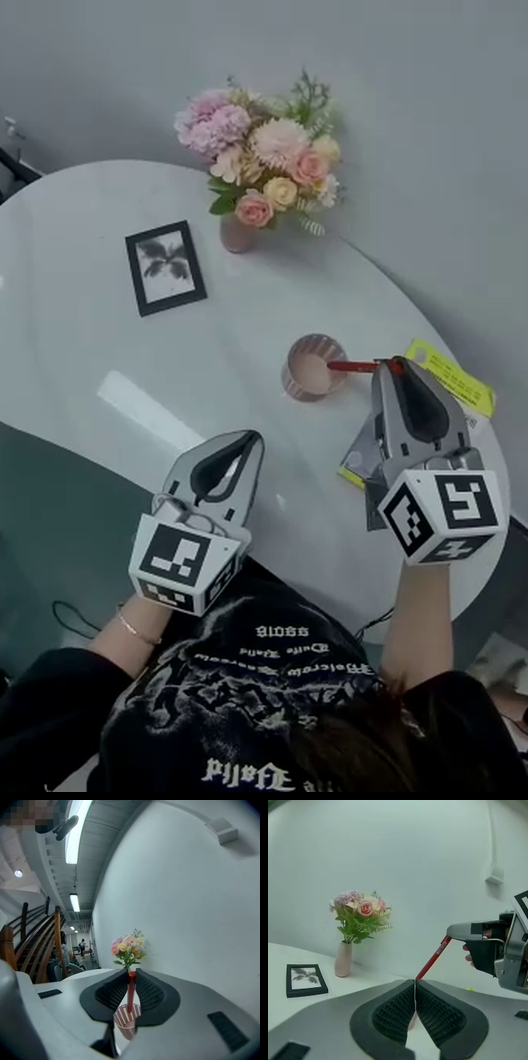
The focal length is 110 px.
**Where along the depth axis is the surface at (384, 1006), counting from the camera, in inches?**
2.7 inches

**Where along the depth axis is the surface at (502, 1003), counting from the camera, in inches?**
1.8 inches

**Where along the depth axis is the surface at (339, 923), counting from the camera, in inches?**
21.0 inches

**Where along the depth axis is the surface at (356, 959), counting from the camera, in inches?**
20.8 inches

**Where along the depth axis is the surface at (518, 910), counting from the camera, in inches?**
3.9 inches

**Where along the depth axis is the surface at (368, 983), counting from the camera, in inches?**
16.0 inches

